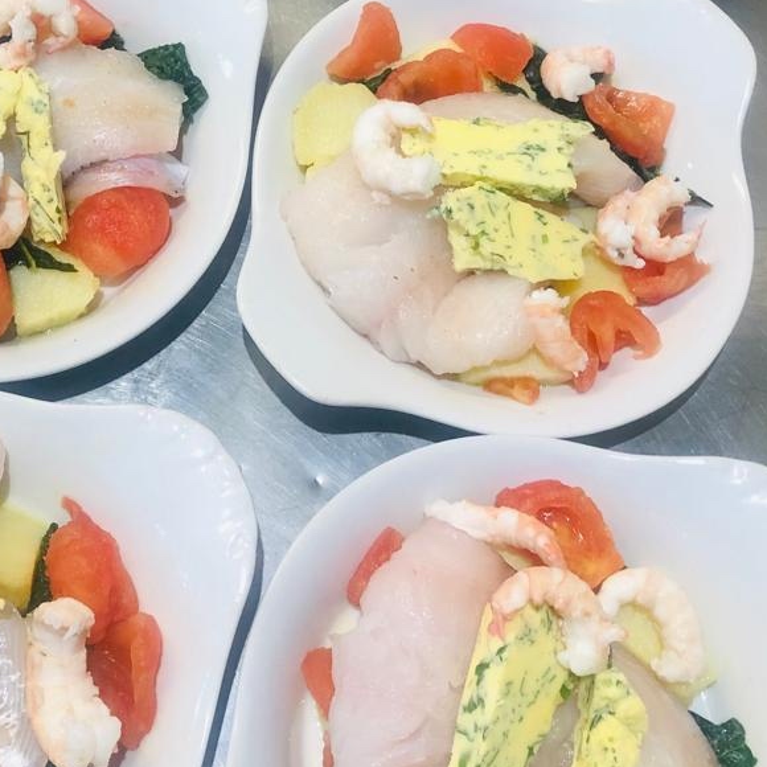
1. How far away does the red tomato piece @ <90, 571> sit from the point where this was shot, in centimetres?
approximately 51.7 centimetres
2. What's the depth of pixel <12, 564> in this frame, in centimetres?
approximately 53.6 centimetres
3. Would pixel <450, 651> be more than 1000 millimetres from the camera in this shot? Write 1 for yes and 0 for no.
0
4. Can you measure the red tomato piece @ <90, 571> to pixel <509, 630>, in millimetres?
approximately 119 millimetres
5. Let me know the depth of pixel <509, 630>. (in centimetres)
approximately 49.1 centimetres
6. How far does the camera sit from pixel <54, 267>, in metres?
approximately 0.570 metres
